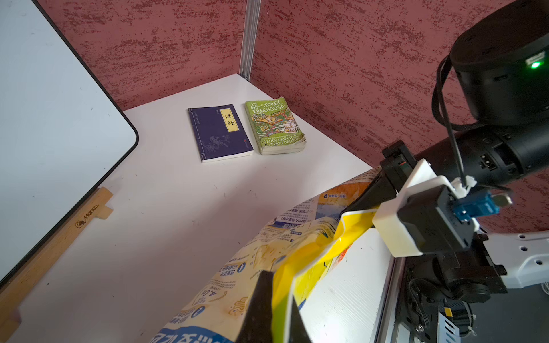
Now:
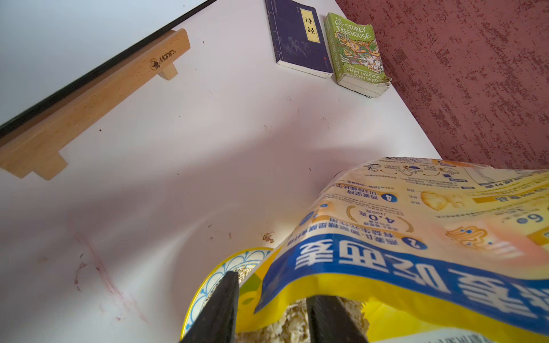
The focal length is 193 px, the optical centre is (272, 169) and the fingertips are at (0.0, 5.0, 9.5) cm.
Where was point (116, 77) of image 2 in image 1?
[46, 249]
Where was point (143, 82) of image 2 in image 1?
[74, 238]
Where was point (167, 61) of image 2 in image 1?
[94, 212]
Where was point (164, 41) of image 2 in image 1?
[87, 203]
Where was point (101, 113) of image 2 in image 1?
[41, 275]
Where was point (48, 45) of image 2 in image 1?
out of view
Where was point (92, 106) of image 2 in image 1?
[29, 277]
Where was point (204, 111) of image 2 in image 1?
[136, 231]
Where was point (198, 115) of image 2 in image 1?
[131, 237]
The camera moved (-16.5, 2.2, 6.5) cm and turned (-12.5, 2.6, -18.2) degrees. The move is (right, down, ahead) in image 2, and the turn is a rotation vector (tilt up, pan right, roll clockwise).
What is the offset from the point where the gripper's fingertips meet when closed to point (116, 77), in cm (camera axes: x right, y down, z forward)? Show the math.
Match in image 1: (46, 249)
Lens distortion: small
With the camera's turn undone = (46, 249) rotated by (12.5, -2.6, 18.2) degrees = (23, 131)
Disparity in x = 23 - 116 = -93 px
Pixels from centre = 23 - 272 = -249 px
Depth = (focal length × move right - pixels from centre × move ahead) / disparity = (193 × (-16.5) - (-249) × 6.5) / (-93) = (-3184.5 - (-1618.5)) / (-93) = -1566 / (-93) = 16.8 cm
Right of the camera ≈ -13.6 cm
Down from the camera ≈ -7.6 cm
Offset = (right, down, depth) - fingertips = (-13.6, -7.6, 16.8) - (0.0, 5.0, 9.5) = (-13.6, -12.6, 7.3) cm
Between the fingers? no
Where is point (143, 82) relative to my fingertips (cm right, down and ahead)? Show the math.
Match in image 1: (74, 238)
Lens distortion: small
With the camera's turn undone = (74, 238) rotated by (12.5, -2.6, 18.2) degrees = (54, 129)
Disparity in x = 54 - 143 = -89 px
Pixels from centre = 54 - 272 = -218 px
Depth = (focal length × move right - pixels from centre × move ahead) / disparity = (193 × (-16.5) - (-218) × 6.5) / (-89) = (-3184.5 - (-1417)) / (-89) = -1767.5 / (-89) = 19.9 cm
Right of the camera ≈ -13.4 cm
Down from the camera ≈ -8.4 cm
Offset = (right, down, depth) - fingertips = (-13.4, -8.4, 19.9) - (0.0, 5.0, 9.5) = (-13.4, -13.4, 10.4) cm
Between the fingers? no
